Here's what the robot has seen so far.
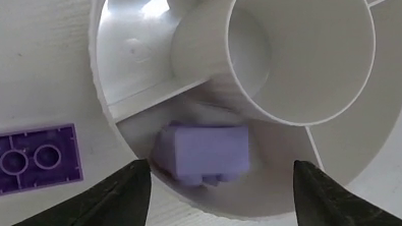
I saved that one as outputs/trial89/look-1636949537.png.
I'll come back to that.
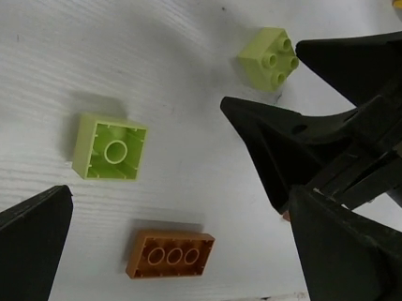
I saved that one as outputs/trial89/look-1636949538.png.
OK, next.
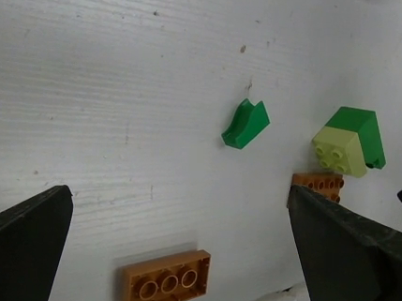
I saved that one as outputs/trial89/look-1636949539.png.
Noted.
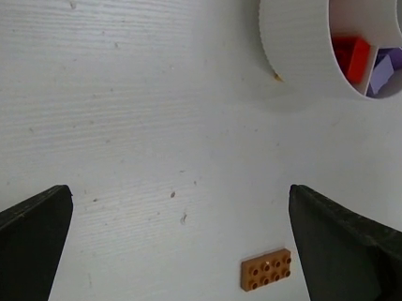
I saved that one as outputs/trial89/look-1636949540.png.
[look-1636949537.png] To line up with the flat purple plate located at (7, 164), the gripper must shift left.
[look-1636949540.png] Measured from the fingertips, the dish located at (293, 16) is 20.0 centimetres away.
